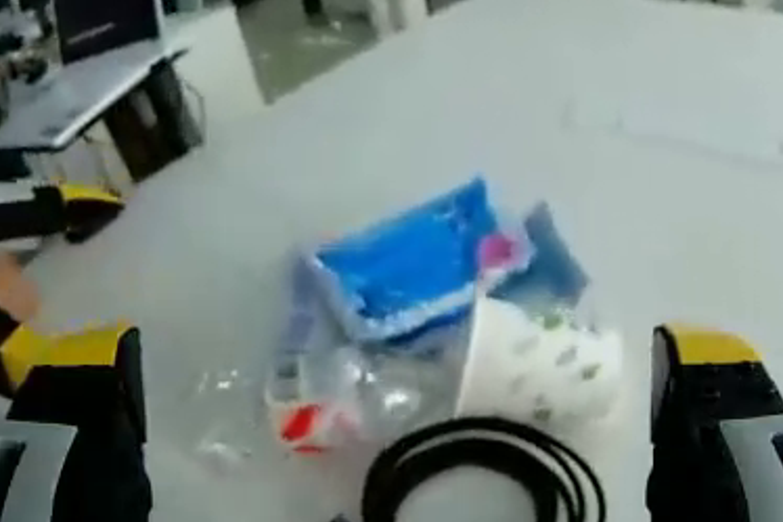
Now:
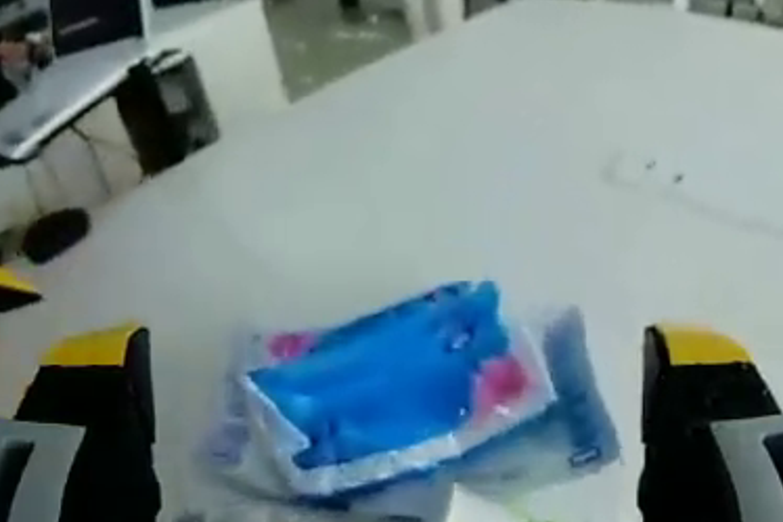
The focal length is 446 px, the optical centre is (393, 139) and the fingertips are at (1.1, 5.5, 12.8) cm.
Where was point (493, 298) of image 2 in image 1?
[482, 189]
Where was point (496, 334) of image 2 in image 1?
[487, 215]
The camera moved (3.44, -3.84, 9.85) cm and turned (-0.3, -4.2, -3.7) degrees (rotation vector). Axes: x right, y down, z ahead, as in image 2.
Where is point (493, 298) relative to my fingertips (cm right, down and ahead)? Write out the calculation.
Same point in image 1: (482, 189)
Lens distortion: too large to triangulate
Estimated depth ~ 20.5 cm
Right of the camera ~ 4.9 cm
Down from the camera ~ 7.8 cm
From the fingertips = (right, down, depth) - fingertips = (4.9, 7.8, 20.5) - (1.1, 5.5, 12.8) = (3.8, 2.3, 7.7) cm
Between the fingers? no
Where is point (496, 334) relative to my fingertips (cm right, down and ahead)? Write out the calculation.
Same point in image 1: (487, 215)
Lens distortion: too large to triangulate
Estimated depth ~ 20.6 cm
Right of the camera ~ 5.2 cm
Down from the camera ~ 9.8 cm
From the fingertips = (right, down, depth) - fingertips = (5.2, 9.8, 20.6) - (1.1, 5.5, 12.8) = (4.1, 4.3, 7.8) cm
Between the fingers? no
